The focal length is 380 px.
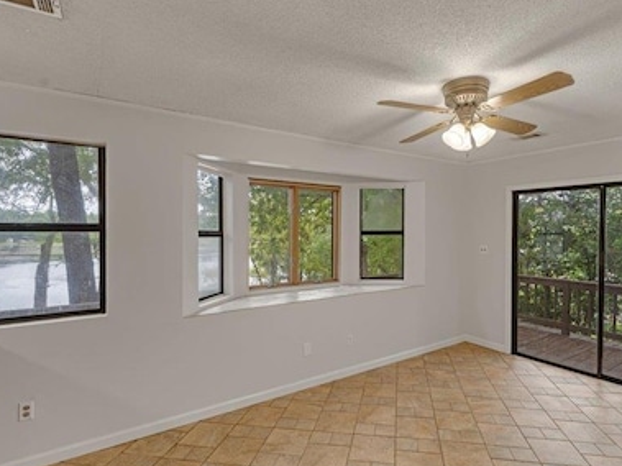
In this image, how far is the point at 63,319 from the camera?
270 cm

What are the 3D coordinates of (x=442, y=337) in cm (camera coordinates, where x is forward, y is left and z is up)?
(472, -170, -133)

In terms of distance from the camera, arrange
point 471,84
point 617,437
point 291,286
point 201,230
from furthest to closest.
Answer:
point 291,286, point 201,230, point 617,437, point 471,84

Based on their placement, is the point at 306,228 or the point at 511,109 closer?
the point at 511,109

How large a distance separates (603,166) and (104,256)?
449 cm

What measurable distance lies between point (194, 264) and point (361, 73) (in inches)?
79.6

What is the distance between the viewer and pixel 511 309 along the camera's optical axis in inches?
174

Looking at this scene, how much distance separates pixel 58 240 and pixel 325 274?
273 centimetres

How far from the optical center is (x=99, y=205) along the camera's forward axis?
9.32 ft

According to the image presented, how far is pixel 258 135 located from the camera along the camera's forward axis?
3.41 metres

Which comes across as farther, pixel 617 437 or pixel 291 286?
pixel 291 286

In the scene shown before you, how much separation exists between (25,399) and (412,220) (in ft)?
12.6

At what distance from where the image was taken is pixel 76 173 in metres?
2.81

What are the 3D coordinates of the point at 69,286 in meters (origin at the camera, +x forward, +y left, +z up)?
(2.81, 1.63, -0.37)

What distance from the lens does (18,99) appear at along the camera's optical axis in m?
2.57

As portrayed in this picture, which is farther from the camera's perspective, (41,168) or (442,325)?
(442,325)

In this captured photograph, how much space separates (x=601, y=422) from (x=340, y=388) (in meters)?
2.18

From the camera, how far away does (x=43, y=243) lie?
8.98 ft

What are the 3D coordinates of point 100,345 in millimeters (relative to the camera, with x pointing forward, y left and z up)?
(2797, 1422, -778)

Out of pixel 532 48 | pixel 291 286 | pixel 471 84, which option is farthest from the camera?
pixel 291 286

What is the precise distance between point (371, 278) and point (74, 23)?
376 cm

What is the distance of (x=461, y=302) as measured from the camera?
4.89 meters

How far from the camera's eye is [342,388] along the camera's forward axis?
12.1 ft
